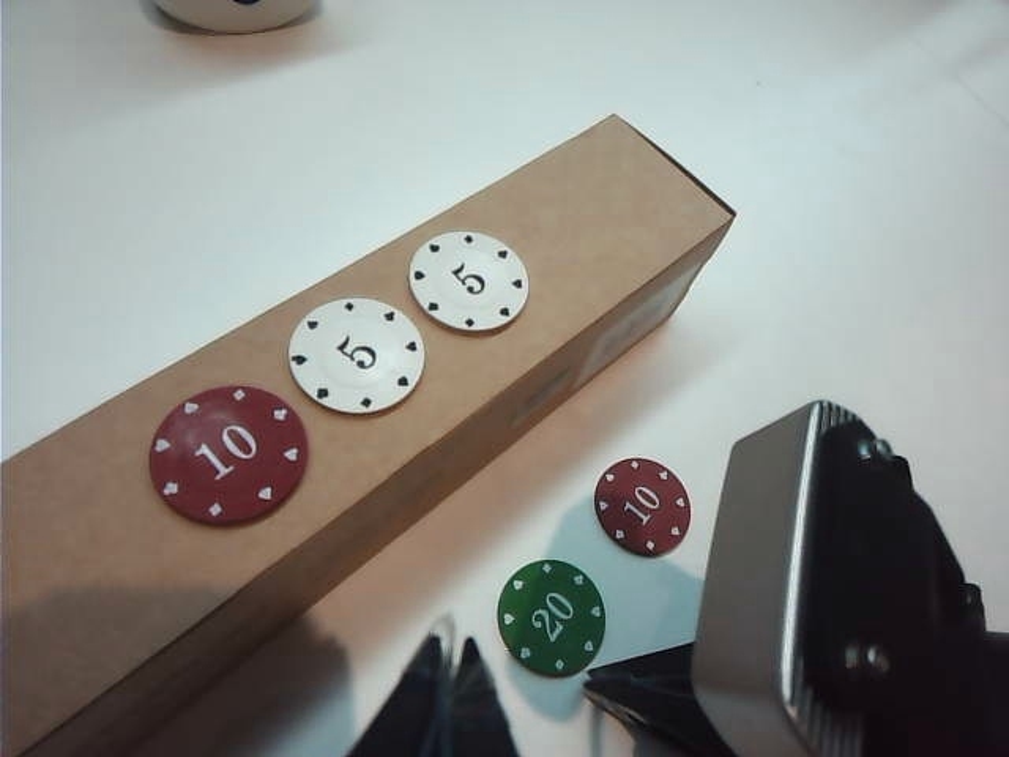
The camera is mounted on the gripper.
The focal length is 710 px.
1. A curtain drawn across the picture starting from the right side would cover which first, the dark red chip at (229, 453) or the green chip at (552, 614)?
the green chip
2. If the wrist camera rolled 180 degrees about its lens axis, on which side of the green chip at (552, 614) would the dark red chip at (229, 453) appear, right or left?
right
